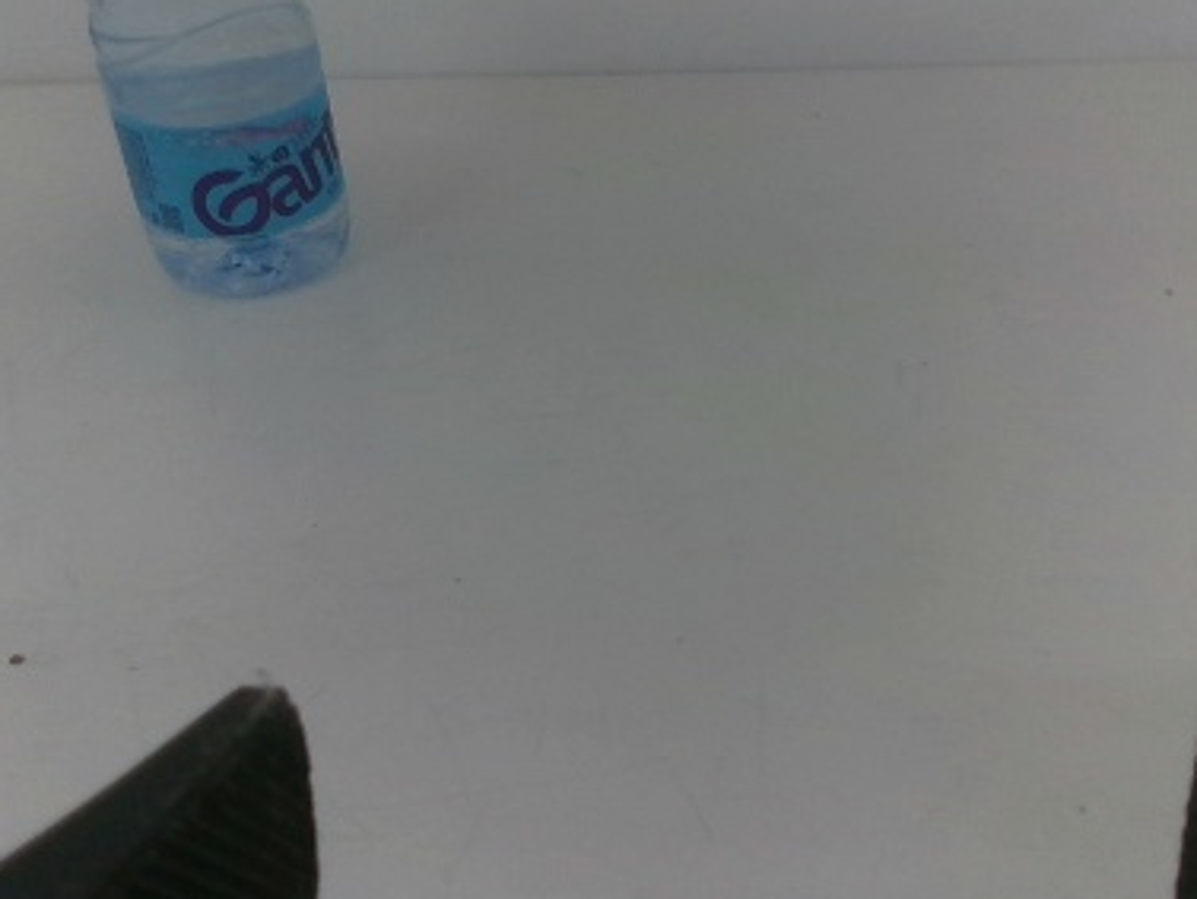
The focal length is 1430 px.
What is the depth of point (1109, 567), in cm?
35.5
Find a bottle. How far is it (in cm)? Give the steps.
Location: (198, 14)
Endpoints: (107, 86), (313, 34)
Apparent size = √((313 - 107)² + (86 - 34)²) = 212 px
Physical size ≈ 6.4 cm
Distance from the camera = focal length × physical size / apparent size = 1430 × 6.4 / 212 = 43.2 cm
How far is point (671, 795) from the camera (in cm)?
29.9
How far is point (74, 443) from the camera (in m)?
0.400
